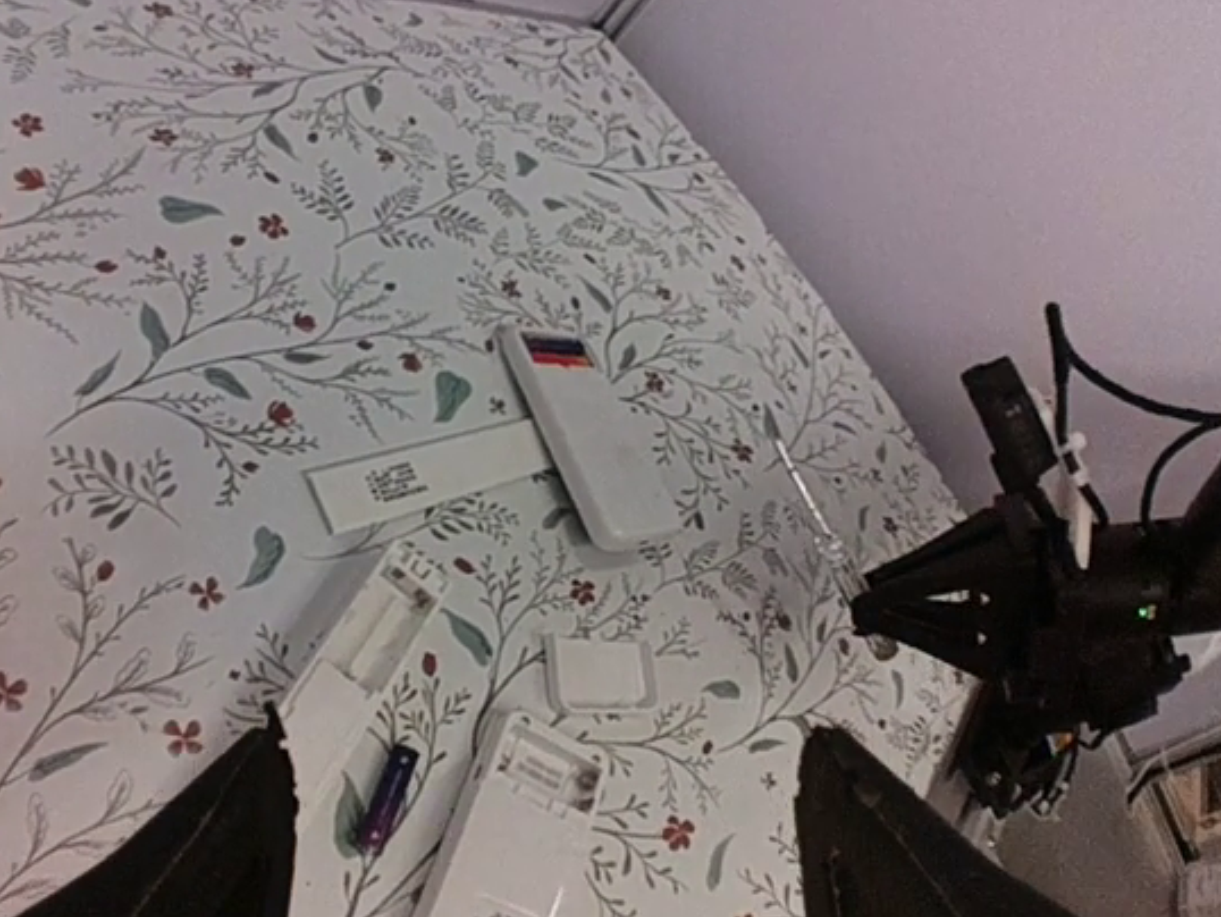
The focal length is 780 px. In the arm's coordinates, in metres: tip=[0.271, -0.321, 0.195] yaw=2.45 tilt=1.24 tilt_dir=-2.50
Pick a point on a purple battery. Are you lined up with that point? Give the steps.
Purple battery: pixel (382, 811)
Where the gripper would land if it went straight down: (233, 845)
Offset right in the picture: about 0.050 m
Offset up in the picture: about 0.021 m
Picture right, in the arm's axes = (cos(yaw), sin(yaw)) = (cos(2.45), sin(2.45)) = (-0.770, 0.638)
Picture up, in the arm's axes = (-sin(yaw), cos(yaw)) = (-0.638, -0.770)
Move = offset right * picture right + offset up * picture up = 0.050 * (-0.770, 0.638) + 0.021 * (-0.638, -0.770) = (-0.052, 0.016) m
New position = tip + move = (0.271, -0.321) + (-0.052, 0.016) = (0.219, -0.305) m
Length of the move = sqrt((-0.052)^2 + 0.016^2) = 0.054 m
Lined up (within 0.02 m)? 0.054 >= 0.02, so no
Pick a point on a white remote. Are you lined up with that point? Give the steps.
White remote: pixel (604, 464)
Where the gripper would land if it went straight down: (233, 845)
Offset right in the picture: about 0.136 m
Offset up in the picture: about 0.192 m
Picture right, in the arm's axes = (cos(yaw), sin(yaw)) = (cos(2.45), sin(2.45)) = (-0.770, 0.638)
Picture up, in the arm's axes = (-sin(yaw), cos(yaw)) = (-0.638, -0.770)
Move = offset right * picture right + offset up * picture up = 0.136 * (-0.770, 0.638) + 0.192 * (-0.638, -0.770) = (-0.227, -0.061) m
New position = tip + move = (0.271, -0.321) + (-0.227, -0.061) = (0.044, -0.382) m
Length of the move = sqrt((-0.227)^2 + (-0.061)^2) = 0.235 m
Lined up (within 0.02 m)? 0.235 >= 0.02, so no
